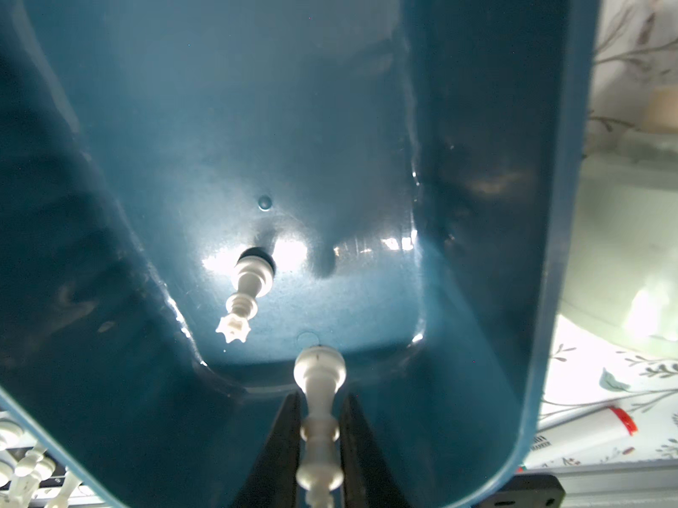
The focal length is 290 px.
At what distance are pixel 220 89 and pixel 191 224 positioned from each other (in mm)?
55

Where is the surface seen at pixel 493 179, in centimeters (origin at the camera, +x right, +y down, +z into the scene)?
(4.2, -1.9, 8.2)

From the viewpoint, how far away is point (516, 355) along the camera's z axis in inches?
3.56

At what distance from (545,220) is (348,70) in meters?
0.080

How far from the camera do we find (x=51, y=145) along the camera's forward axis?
101mm

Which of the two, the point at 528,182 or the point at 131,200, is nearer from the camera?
the point at 528,182

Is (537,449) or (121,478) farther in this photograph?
(537,449)

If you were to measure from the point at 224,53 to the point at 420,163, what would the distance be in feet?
0.274

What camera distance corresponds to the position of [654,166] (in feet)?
0.307

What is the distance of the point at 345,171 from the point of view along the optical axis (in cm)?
12.0

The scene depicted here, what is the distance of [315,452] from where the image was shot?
0.081m

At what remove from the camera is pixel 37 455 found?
0.174 meters

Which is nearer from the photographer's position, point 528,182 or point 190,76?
point 528,182

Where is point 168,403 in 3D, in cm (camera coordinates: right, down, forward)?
(-8.7, 7.1, 14.0)

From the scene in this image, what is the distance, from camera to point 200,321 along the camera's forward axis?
0.151m

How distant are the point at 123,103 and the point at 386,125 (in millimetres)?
102

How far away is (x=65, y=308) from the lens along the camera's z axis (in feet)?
0.332

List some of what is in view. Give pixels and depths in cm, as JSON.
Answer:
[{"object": "white chessman", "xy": [318, 371], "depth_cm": 10.4}]
